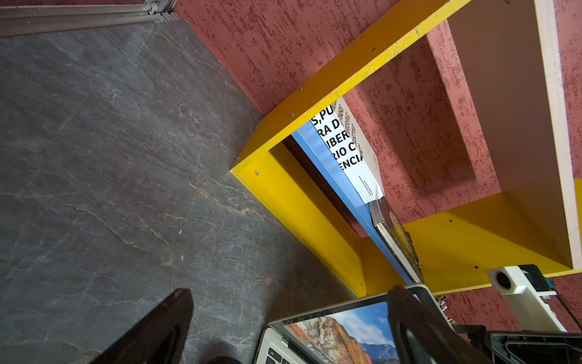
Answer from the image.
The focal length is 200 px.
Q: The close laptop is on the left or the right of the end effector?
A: right
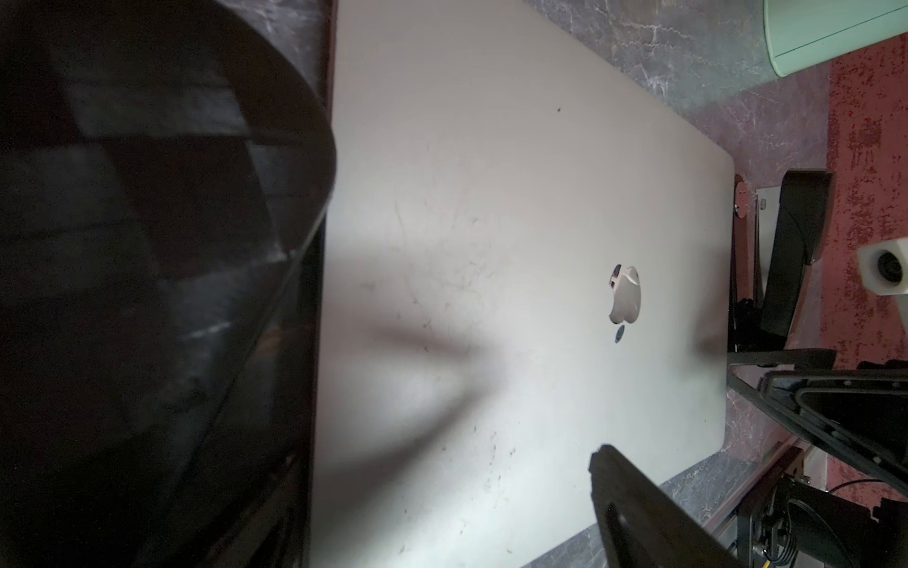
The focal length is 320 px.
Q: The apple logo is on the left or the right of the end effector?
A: right
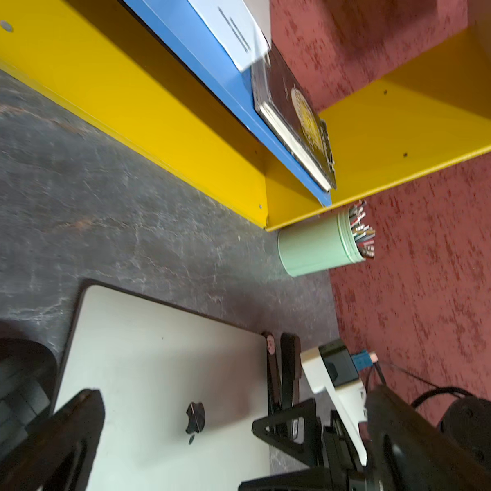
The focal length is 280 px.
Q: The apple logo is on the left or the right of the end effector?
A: left
